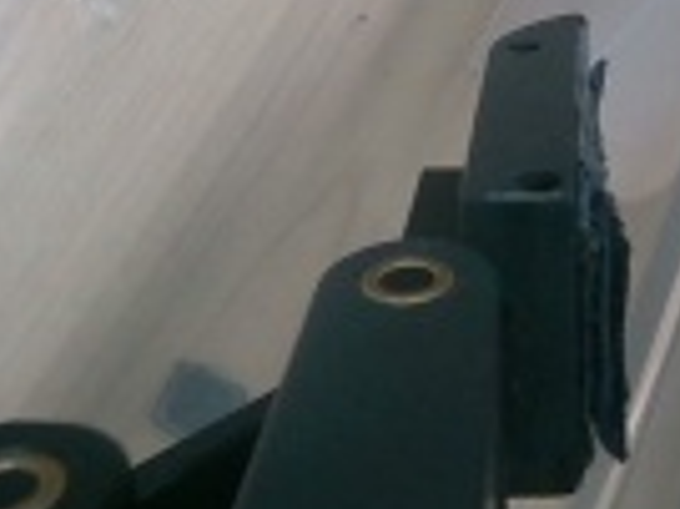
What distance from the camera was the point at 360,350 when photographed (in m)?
0.071

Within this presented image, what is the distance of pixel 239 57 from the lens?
0.573 feet

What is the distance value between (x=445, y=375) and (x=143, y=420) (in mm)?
103

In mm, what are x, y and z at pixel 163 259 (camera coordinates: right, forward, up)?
(-24, 168, 0)

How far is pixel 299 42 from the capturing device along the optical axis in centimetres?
17.6

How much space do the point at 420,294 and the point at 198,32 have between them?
110 mm

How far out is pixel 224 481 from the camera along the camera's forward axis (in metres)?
0.075

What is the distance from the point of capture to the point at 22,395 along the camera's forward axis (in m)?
0.163

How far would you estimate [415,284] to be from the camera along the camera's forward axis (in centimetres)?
7.8

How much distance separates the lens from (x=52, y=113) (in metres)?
0.171

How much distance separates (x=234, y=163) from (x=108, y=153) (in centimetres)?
1.8

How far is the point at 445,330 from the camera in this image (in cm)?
7.1

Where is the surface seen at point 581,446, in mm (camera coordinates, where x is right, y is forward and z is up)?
(18, 82, -14)

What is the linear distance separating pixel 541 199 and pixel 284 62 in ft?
0.344

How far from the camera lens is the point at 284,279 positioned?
6.65 inches

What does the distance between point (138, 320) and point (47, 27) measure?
0.150ft

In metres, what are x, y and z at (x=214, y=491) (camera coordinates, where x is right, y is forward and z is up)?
(-0.007, 0.075, -0.015)
